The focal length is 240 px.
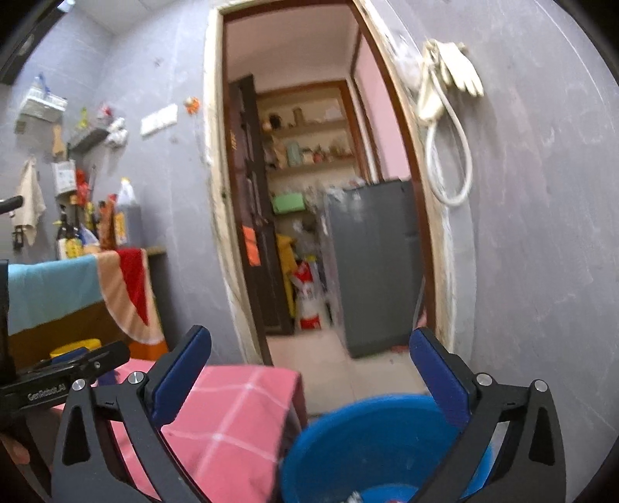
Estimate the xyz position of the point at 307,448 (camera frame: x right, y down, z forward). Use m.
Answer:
(0.000, 0.276, 0.263)

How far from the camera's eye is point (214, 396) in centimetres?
27.8

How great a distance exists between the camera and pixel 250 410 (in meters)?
0.240

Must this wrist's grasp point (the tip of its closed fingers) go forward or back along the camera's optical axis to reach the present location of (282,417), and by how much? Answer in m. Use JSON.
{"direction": "forward", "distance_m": 0.128}

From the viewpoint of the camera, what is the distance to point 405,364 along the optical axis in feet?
3.294

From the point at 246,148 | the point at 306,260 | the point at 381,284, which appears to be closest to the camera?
the point at 381,284

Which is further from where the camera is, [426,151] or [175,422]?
[426,151]

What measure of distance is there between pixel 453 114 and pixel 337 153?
151.6cm

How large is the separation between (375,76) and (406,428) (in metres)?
1.775

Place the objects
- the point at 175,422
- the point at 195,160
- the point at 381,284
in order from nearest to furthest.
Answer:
the point at 175,422, the point at 195,160, the point at 381,284

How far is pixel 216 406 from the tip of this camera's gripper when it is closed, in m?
0.233

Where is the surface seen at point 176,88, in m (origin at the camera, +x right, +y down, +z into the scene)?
(-0.523, -0.684, 0.666)

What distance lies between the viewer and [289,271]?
1691 millimetres

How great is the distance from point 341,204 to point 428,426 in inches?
37.23

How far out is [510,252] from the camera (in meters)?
0.486

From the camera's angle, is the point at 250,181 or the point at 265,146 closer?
the point at 250,181

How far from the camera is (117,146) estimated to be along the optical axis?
0.683m

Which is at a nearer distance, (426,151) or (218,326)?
(426,151)

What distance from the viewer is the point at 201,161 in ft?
2.312

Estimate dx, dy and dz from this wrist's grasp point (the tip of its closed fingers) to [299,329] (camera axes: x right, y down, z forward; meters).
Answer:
(-0.055, 0.483, 1.562)

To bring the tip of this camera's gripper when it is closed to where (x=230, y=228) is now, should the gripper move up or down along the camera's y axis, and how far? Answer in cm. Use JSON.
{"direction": "up", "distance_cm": 13.4}

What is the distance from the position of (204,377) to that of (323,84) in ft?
7.622

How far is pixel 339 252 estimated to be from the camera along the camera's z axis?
3.573 feet

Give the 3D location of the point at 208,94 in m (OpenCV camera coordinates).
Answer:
(-0.365, -0.605, 0.675)

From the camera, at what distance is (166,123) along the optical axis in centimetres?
68.1

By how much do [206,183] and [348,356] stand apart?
1.089m

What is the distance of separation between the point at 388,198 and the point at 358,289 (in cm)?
46.3
